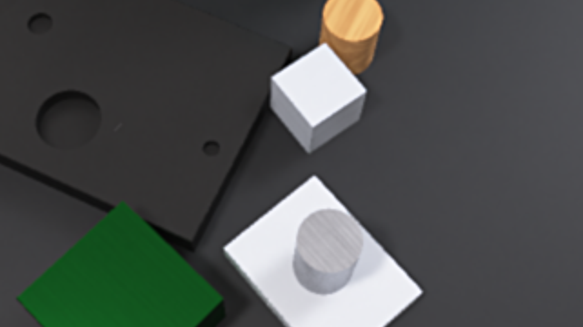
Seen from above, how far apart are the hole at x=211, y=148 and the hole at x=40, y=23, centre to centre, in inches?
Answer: 4.5
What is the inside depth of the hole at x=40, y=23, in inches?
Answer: 0.2
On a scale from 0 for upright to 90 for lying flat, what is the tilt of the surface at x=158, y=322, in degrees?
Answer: 90
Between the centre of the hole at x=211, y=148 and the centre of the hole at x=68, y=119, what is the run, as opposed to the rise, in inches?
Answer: 2.9
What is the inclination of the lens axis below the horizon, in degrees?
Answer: 68
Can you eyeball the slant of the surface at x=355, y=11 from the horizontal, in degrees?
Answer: 0
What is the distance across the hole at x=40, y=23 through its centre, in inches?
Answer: 0.5
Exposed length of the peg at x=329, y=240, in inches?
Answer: 1.5
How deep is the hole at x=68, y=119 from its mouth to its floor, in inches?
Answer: 0.4
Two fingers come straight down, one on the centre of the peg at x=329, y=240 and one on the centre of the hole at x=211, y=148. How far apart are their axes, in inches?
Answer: 3.0
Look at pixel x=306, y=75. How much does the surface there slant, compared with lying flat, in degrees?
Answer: 0
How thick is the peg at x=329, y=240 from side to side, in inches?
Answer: 1.1
